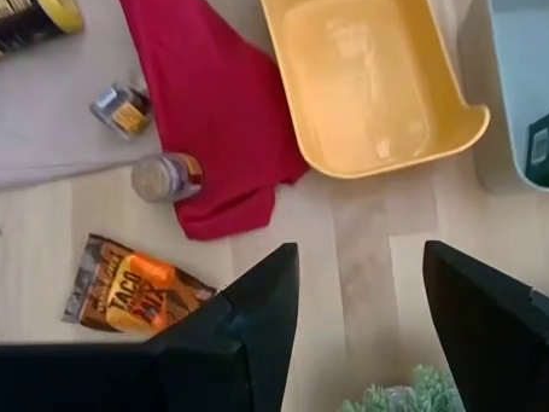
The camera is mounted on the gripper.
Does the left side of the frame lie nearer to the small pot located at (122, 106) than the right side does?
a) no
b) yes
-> b
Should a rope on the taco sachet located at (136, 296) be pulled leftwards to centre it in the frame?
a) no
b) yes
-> a
